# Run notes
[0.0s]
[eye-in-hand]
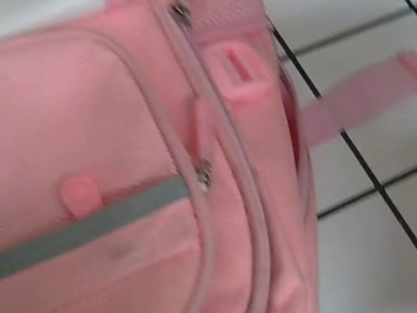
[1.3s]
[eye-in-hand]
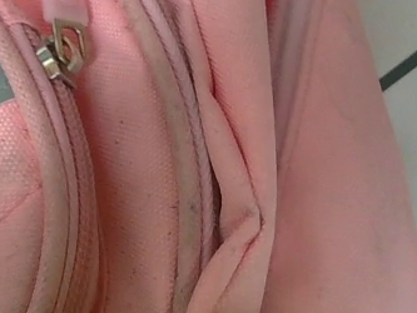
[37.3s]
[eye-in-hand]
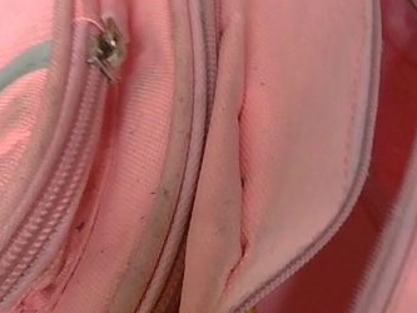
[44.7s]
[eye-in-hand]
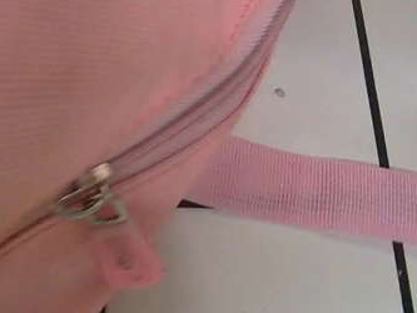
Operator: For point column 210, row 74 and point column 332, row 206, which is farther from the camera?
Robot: point column 332, row 206
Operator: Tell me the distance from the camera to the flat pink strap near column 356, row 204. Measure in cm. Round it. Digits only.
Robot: 17
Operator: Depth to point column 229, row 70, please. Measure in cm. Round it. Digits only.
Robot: 11
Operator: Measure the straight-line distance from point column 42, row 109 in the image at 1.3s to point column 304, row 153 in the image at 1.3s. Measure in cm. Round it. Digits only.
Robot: 6
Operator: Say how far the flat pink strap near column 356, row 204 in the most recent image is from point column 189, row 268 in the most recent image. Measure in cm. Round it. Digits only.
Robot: 6
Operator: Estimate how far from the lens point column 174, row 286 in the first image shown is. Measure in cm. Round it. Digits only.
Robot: 17
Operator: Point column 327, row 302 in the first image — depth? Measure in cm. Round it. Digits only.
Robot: 26
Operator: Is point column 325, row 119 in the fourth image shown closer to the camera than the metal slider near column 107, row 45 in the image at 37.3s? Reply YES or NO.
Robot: NO
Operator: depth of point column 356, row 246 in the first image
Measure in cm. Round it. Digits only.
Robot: 27
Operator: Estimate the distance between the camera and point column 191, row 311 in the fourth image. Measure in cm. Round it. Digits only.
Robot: 15
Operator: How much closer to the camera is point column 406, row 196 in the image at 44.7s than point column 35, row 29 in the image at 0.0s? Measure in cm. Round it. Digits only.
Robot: 4
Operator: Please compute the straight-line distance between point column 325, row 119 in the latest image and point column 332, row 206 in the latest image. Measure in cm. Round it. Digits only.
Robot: 3
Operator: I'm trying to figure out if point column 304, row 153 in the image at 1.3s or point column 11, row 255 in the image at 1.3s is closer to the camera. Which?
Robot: point column 11, row 255 in the image at 1.3s
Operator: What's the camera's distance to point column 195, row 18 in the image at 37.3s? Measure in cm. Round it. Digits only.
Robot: 11
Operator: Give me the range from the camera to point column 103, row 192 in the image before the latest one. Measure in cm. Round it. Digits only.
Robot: 10
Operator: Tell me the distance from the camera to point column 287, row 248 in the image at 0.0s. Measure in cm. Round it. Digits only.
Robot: 20
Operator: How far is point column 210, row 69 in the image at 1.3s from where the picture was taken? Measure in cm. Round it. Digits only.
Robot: 10
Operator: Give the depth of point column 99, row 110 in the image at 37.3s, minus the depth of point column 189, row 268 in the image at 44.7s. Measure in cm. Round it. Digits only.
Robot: -5
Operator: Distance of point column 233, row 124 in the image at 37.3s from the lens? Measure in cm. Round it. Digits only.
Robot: 10
